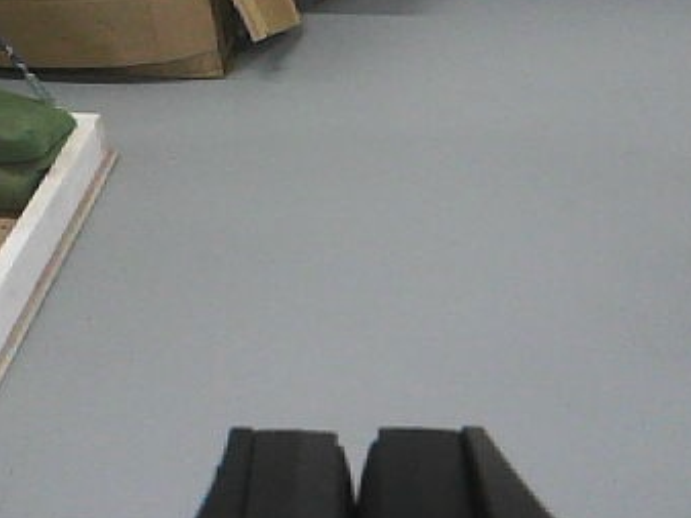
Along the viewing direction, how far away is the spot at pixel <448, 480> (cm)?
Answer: about 12.4 centimeters
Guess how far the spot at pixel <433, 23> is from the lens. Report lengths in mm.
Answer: about 2290 millimeters
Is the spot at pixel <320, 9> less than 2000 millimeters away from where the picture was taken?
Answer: no
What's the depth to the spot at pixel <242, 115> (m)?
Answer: about 1.987 meters
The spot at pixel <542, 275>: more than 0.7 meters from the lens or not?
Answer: yes
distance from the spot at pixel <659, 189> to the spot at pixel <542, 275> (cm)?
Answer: about 32.7 centimeters
